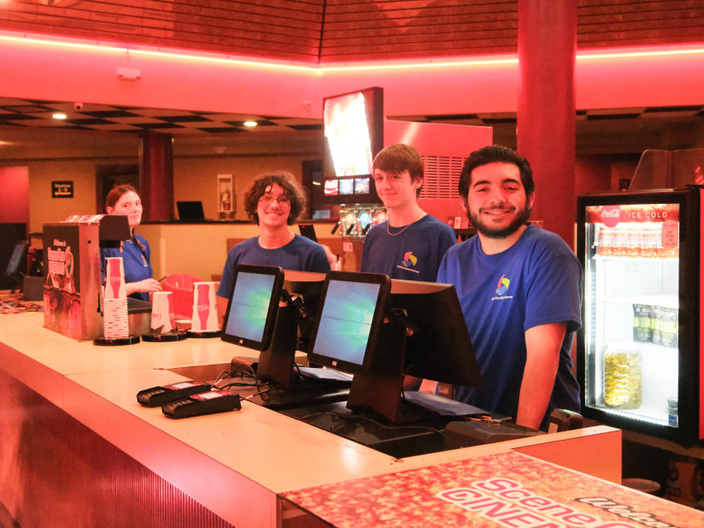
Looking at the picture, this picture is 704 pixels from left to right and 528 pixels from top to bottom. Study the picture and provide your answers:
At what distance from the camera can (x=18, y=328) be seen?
11.9ft

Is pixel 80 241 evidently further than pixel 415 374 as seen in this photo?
Yes

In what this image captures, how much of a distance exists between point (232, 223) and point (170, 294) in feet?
22.7

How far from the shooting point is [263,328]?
2319mm

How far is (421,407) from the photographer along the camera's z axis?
1.97 meters

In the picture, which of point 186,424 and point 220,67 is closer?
point 186,424

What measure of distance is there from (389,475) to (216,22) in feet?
26.6

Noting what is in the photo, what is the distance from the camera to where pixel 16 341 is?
127 inches

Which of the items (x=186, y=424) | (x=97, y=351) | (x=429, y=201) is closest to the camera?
(x=186, y=424)

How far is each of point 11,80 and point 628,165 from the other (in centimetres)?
964

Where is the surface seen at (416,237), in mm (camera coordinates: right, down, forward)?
(287, -120, 3404)

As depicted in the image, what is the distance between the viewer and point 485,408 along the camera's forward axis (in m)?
2.43

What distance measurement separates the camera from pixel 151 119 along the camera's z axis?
10.4 meters

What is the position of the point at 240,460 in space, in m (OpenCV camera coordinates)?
(-0.23, 0.41, 1.58)

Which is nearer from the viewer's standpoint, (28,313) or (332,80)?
(28,313)

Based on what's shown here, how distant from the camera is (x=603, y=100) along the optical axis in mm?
9097

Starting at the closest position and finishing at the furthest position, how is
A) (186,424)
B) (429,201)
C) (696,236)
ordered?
(186,424) < (696,236) < (429,201)

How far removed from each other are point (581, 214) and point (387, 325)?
2.75 meters

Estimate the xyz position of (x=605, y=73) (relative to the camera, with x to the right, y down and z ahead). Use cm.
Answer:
(300, -226, 903)

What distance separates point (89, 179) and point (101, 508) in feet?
45.1

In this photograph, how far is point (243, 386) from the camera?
2.45m

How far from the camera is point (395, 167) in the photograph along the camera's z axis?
3465mm

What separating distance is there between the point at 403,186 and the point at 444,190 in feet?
5.73
